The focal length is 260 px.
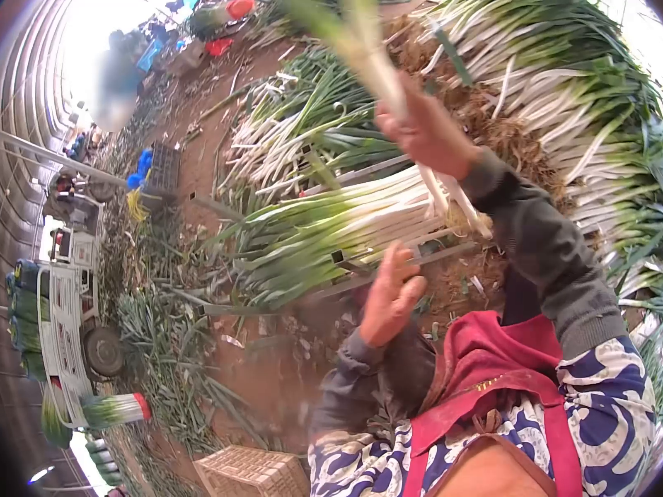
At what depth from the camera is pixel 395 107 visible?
0.22m

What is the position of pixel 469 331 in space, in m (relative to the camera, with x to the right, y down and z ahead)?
(0.322, 0.198, 0.513)

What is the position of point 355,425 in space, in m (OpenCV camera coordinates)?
(0.033, 0.270, 0.319)

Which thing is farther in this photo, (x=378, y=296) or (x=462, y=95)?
(x=462, y=95)

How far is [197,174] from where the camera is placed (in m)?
1.37

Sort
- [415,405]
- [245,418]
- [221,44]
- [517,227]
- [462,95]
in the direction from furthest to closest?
[221,44]
[245,418]
[462,95]
[415,405]
[517,227]

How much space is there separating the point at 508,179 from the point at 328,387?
0.35 metres

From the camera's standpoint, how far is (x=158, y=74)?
221.7 centimetres

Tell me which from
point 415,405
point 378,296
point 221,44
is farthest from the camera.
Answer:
point 221,44

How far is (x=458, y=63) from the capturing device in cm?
61.3

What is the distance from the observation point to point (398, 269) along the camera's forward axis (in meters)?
0.37

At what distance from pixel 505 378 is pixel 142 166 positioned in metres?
1.91

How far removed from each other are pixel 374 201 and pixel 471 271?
0.40 m

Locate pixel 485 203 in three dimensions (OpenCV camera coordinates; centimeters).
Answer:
(15.9, -4.7, 22.6)

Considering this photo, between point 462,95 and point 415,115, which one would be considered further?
point 462,95

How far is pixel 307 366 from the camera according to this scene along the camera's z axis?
927 mm

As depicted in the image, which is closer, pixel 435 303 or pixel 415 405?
pixel 415 405

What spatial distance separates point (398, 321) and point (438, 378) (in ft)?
0.78

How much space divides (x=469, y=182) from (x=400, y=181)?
520mm

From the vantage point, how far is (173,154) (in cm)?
148.0

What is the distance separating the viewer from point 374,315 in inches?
13.05

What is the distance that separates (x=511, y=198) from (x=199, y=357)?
142.4 centimetres

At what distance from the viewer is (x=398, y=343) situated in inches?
15.94
